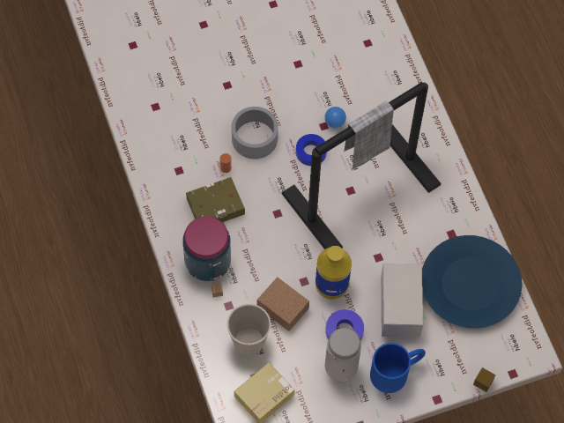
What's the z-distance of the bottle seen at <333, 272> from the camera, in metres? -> 2.99 metres
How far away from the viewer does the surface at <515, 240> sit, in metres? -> 4.10 metres
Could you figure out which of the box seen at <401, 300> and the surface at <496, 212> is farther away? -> the surface at <496, 212>
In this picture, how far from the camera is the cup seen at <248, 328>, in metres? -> 3.06 metres
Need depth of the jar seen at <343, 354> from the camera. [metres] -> 2.91 metres
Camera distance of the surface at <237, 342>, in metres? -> 2.96 metres
